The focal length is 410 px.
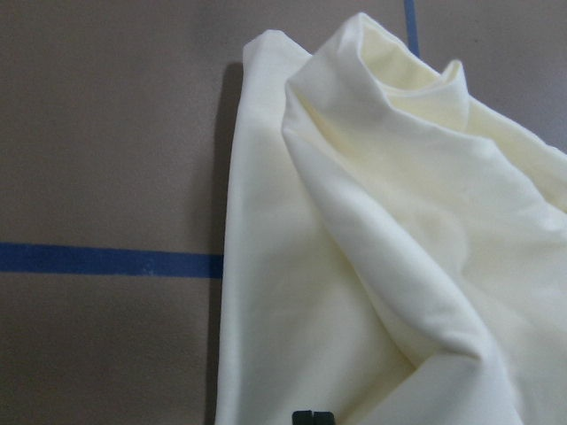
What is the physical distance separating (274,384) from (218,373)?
26 millimetres

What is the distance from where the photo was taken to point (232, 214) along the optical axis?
18.2 centimetres

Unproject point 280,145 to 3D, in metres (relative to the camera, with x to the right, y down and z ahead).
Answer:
(-0.002, -0.034, 0.199)

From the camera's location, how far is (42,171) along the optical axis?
0.150 meters

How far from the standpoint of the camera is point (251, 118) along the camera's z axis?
19.5 centimetres

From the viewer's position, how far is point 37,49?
0.521ft

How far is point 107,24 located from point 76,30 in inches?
0.52

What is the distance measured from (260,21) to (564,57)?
343 millimetres

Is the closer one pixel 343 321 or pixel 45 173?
pixel 45 173

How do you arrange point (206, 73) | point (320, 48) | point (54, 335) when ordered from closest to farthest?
point (54, 335) → point (206, 73) → point (320, 48)

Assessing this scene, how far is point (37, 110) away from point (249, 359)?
0.422ft

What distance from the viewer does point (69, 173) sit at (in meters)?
0.154

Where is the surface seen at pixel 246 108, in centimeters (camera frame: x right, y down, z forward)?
(-1.8, -5.1, 19.6)

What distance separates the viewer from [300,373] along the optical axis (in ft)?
0.594

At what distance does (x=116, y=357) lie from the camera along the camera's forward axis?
148 mm

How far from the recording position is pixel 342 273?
0.198 metres

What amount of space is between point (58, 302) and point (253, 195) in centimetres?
8.8

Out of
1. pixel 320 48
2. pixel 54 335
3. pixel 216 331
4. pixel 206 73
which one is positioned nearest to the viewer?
pixel 54 335

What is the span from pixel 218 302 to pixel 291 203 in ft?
0.187

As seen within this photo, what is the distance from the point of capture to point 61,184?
152 millimetres

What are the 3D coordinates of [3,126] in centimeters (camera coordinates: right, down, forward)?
(-10.1, -3.2, 14.7)

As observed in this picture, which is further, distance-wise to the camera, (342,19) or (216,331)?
(342,19)
